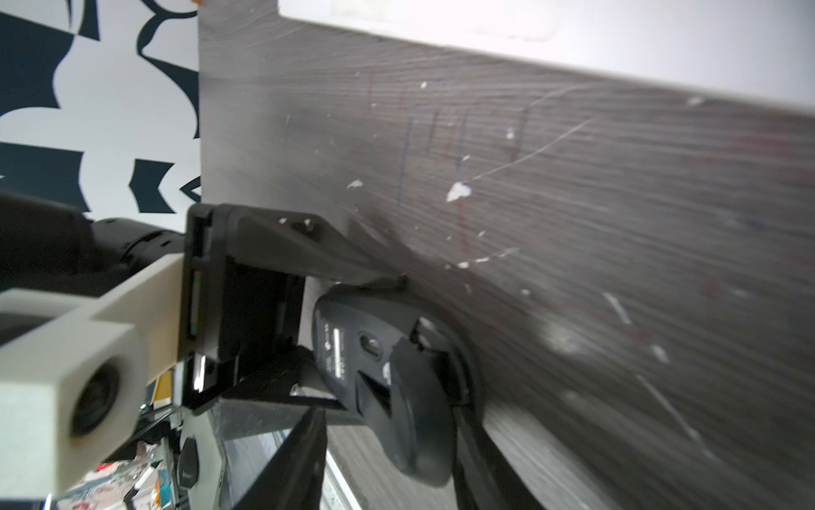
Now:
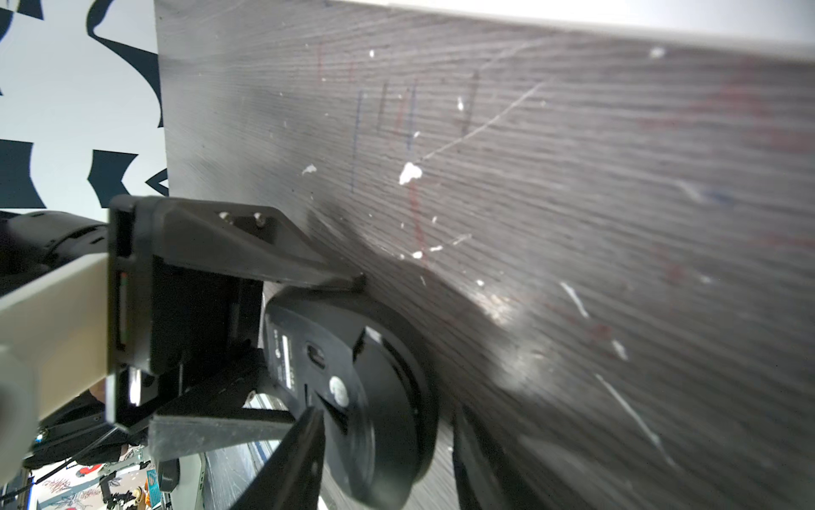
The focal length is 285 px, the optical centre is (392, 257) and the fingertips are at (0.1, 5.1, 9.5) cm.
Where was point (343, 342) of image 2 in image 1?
[400, 330]
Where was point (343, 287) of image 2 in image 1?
[389, 285]
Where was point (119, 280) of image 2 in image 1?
[193, 277]
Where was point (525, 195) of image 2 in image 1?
[571, 215]
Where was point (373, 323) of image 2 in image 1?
[426, 314]
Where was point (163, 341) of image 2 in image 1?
[228, 332]
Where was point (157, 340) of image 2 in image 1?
[224, 331]
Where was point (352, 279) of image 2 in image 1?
[397, 278]
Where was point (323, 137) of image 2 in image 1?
[370, 155]
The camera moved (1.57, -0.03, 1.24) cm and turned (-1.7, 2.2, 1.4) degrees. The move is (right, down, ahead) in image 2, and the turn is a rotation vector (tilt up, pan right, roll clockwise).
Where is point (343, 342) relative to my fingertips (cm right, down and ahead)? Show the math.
Same point in image 1: (400, 330)
Lens distortion: small
With the camera's turn undone = (400, 330) rotated by (1.7, -2.2, -1.4) degrees = (391, 321)
Shift in x = 391 - 343 = 48 px
Pixels from centre = 391 - 392 = -1 px
Depth = (focal length * move right - pixels from centre * move ahead) / shift = (285 * 1.57 - (-1) * 1.24) / 48 = (447.45 - (-1.24)) / 48 = 448.69 / 48 = 9.3 cm
Right of the camera ~ -1.6 cm
Down from the camera ~ 2.6 cm
From the fingertips = (right, down, depth) - fingertips = (-1.6, 2.6, 9.3) - (0.1, 5.1, 9.5) = (-1.7, -2.5, -0.2) cm
Would the fingertips close on that exact spot? no
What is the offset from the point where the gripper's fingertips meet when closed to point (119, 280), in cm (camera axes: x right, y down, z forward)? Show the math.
Same point in image 1: (193, 277)
Lens distortion: small
With the camera's turn undone = (193, 277) rotated by (1.7, -2.2, -1.4) degrees = (177, 274)
Shift in x = 177 - 119 = 58 px
Pixels from centre = 177 - 392 = -215 px
Depth = (focal length * move right - pixels from centre * move ahead) / shift = (285 * 1.57 - (-215) * 1.24) / 58 = (447.45 - (-266.6)) / 58 = 714.05 / 58 = 12.3 cm
Right of the camera = (x - centre x) * depth / focal length = (119 - 392) * 12.3 / 285 = -11.8 cm
Down from the camera = (y - centre y) * depth / focal length = (280 - 257) * 12.3 / 285 = 1.0 cm
From the fingertips = (right, down, depth) - fingertips = (-11.8, 1.0, 12.3) - (0.1, 5.1, 9.5) = (-11.9, -4.1, 2.8) cm
Would the fingertips close on that exact spot? no
